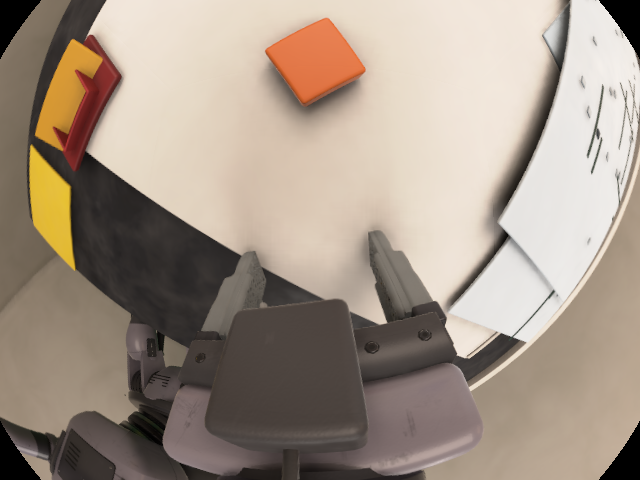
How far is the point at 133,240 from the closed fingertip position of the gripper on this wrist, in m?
0.178

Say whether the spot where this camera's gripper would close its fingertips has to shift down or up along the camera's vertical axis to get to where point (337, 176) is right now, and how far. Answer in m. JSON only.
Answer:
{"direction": "up", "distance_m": 0.051}

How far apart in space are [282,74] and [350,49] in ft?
0.120

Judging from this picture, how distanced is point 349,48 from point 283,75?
0.036 meters

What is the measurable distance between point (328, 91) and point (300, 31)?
0.037 meters

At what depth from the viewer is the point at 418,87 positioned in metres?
0.103

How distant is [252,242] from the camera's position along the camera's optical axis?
150 millimetres

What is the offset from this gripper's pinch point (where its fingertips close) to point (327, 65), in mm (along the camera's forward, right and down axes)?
(-73, 8, -98)

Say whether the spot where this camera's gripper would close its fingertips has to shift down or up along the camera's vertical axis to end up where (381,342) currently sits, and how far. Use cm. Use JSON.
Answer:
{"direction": "down", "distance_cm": 2.0}

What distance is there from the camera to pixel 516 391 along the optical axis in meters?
0.558

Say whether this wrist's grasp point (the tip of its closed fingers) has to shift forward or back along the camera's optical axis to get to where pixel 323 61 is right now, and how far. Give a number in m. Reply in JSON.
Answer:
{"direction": "back", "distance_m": 0.074}

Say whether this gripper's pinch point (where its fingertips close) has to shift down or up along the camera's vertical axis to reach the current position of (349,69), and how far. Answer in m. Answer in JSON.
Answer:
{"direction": "up", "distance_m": 0.096}

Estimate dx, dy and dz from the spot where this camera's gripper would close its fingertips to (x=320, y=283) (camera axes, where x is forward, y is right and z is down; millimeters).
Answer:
(11, 5, 21)

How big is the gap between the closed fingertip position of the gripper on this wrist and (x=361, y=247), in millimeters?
35

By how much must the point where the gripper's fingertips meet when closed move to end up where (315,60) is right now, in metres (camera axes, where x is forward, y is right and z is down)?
(-0.075, 0.002, -0.100)

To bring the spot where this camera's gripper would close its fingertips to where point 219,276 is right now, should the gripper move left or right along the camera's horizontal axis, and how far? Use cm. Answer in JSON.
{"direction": "left", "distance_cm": 8.6}

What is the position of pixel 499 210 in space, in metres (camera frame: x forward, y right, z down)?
(0.143, 0.152, -0.025)

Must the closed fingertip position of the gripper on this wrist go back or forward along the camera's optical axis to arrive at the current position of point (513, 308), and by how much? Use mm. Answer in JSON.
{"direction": "forward", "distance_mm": 35}

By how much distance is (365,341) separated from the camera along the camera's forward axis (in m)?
0.065

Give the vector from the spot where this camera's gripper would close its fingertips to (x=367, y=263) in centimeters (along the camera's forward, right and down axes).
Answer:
(0.4, 4.0, 0.5)
